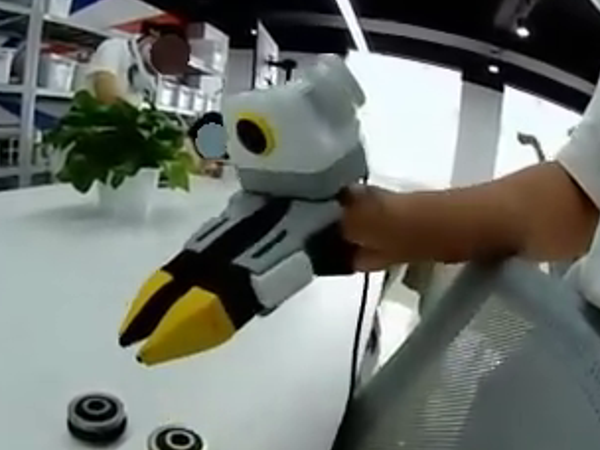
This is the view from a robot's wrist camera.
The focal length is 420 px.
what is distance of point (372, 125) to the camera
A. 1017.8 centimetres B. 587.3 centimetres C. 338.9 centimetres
B
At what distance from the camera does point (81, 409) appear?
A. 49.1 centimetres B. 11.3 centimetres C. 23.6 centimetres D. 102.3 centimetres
C
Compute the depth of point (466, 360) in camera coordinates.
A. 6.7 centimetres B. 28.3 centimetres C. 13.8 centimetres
B
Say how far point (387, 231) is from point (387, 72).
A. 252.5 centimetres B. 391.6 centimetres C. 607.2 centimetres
C
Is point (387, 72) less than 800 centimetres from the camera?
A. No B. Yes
B
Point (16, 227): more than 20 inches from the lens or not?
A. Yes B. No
A
